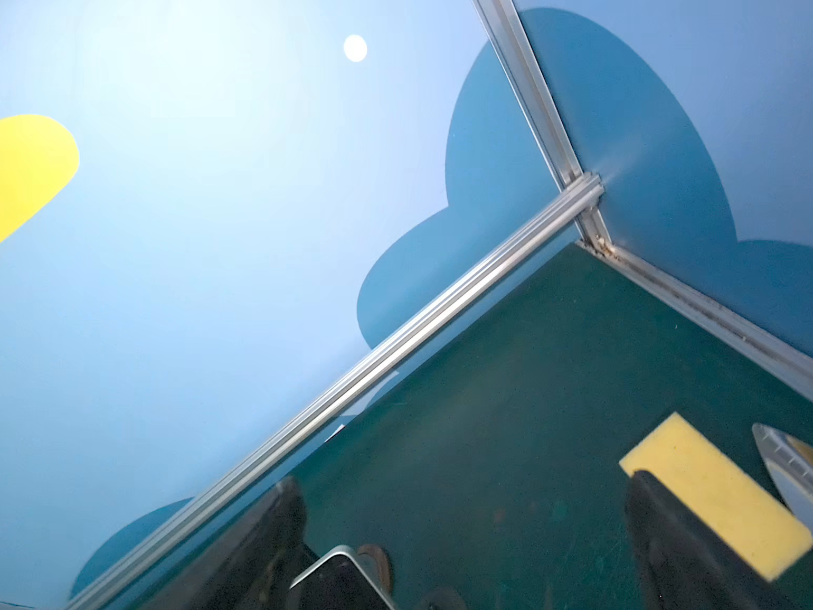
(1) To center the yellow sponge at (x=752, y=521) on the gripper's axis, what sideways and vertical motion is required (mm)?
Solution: It's 219 mm to the right and 175 mm down.
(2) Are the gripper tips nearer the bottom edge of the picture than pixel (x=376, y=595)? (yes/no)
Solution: No.
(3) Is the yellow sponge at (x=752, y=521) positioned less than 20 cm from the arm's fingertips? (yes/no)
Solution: no
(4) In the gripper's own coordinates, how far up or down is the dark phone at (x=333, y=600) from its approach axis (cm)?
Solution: The TCP, moving up or down in the end effector's frame to center on the dark phone at (x=333, y=600), needs to go 24.0 cm down.
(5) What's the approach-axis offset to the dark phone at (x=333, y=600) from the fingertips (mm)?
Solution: About 85 mm, forward only.
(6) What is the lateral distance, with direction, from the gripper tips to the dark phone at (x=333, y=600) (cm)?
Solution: My estimate is 9.5 cm to the left.
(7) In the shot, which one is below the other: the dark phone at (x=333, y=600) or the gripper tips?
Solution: The dark phone at (x=333, y=600) appears below the gripper tips in the shot.
